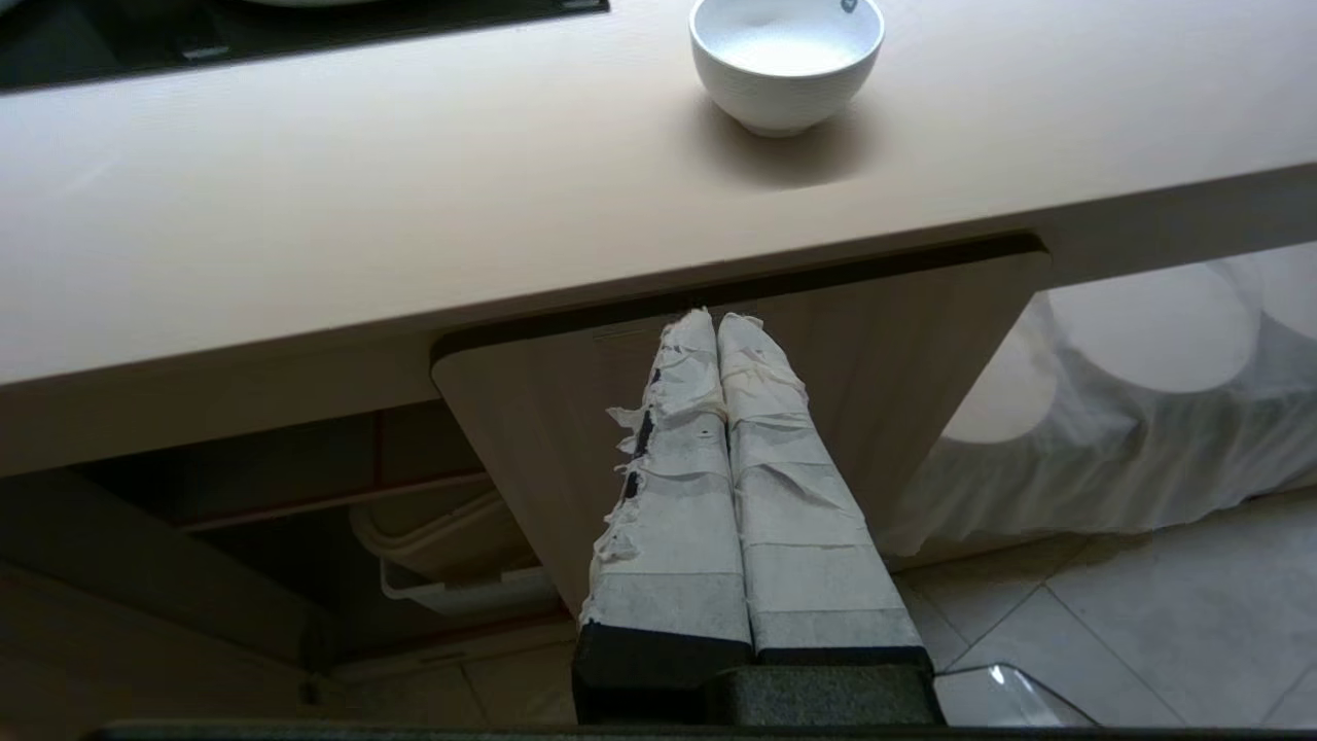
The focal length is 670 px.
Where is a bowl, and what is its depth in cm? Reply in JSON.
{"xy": [784, 49], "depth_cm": 43.9}
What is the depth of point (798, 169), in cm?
41.1
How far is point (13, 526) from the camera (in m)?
0.543
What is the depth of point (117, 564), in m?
0.643
